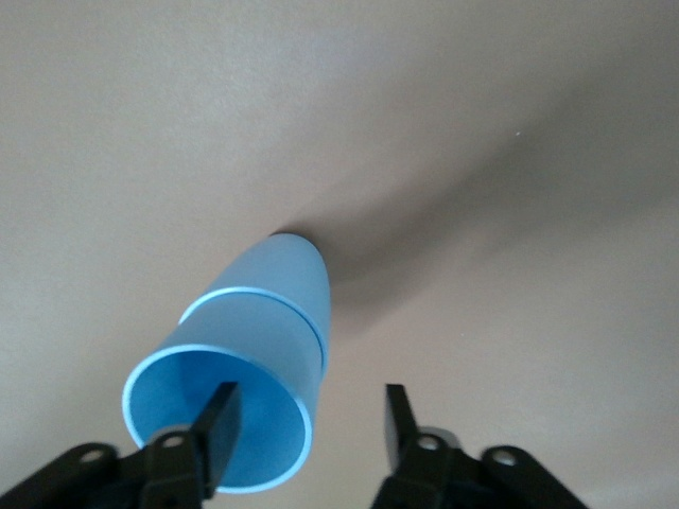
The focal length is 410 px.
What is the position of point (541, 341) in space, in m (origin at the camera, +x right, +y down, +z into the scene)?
(0.155, 0.067, 0.318)

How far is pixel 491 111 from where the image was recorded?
25.2 cm

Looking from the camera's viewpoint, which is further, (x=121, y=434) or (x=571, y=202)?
(x=121, y=434)

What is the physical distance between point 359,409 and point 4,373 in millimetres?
321

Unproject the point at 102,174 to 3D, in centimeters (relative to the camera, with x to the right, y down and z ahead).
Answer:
(-16.8, -5.7, 28.5)

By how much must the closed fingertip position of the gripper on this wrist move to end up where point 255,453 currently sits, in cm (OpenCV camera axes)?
(-2.6, 2.5, 1.1)

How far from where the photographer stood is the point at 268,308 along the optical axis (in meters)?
0.180

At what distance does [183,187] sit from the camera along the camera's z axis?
28.5 centimetres

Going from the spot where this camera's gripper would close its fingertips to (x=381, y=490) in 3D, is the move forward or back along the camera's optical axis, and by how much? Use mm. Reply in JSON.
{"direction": "back", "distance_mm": 76}

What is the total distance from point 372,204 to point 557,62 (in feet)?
0.452

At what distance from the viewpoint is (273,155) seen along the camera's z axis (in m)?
0.272

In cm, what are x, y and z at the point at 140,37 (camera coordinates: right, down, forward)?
(-12.2, -13.3, 24.7)

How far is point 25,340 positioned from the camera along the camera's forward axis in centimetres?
35.1

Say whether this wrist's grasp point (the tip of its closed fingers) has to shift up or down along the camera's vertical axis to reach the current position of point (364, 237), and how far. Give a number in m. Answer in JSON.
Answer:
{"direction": "up", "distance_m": 0.073}

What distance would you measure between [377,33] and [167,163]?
160 millimetres

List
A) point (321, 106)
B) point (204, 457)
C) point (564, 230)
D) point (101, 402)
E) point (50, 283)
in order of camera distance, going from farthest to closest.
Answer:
point (101, 402), point (50, 283), point (564, 230), point (321, 106), point (204, 457)

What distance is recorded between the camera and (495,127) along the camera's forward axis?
10.05 inches

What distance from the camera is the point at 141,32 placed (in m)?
0.246

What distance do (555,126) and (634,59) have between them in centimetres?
5.3

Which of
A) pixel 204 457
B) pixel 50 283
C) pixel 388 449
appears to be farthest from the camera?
pixel 50 283

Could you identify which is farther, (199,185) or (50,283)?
(50,283)

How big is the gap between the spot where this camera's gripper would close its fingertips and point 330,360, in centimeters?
17.6

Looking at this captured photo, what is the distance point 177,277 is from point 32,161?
0.413 feet

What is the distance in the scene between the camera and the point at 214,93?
10.15 inches

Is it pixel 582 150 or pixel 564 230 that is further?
pixel 564 230

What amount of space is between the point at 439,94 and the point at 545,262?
0.458 feet

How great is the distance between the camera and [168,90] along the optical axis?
0.259m
